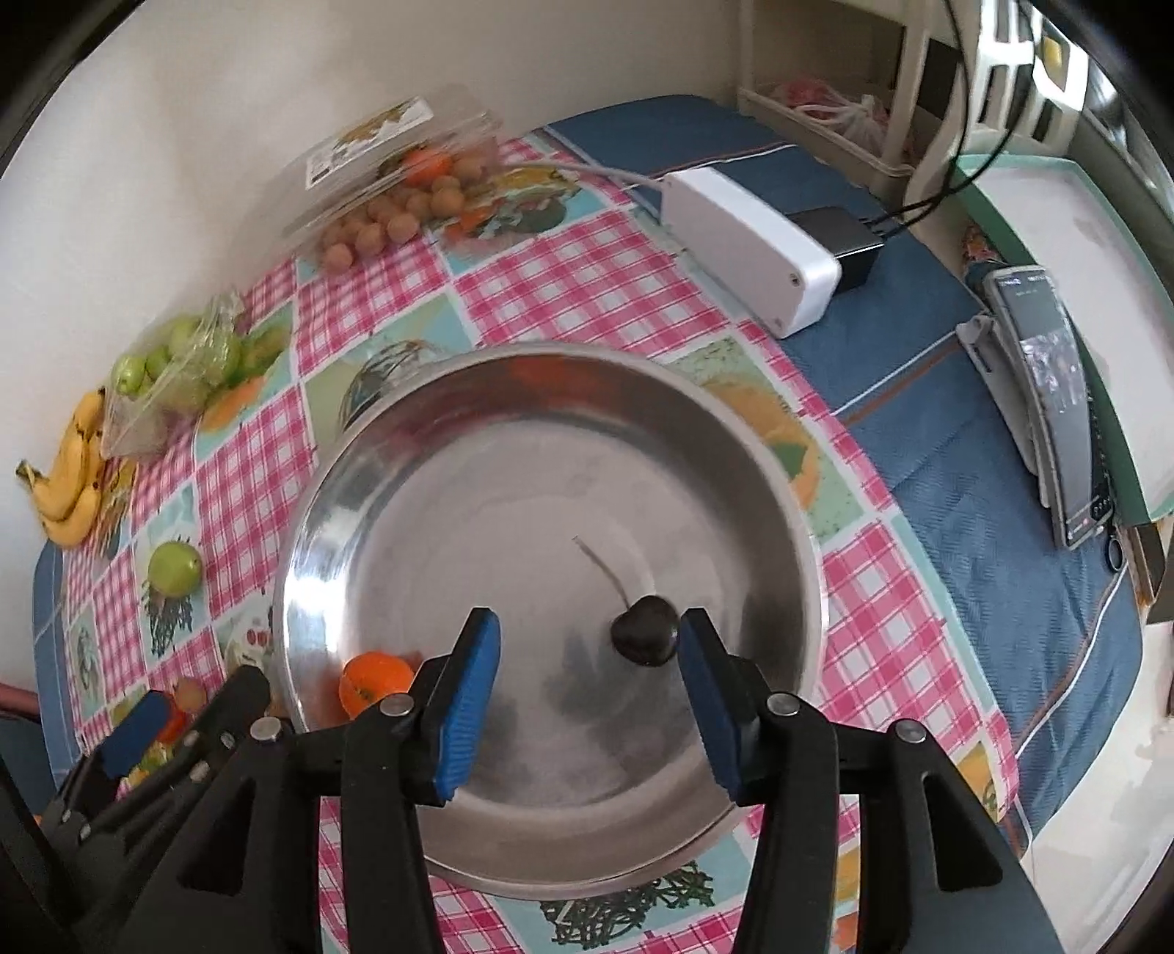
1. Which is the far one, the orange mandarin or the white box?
I'd go with the white box.
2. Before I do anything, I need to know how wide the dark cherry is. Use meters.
0.027 metres or so.
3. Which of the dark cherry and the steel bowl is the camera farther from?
I think the steel bowl.
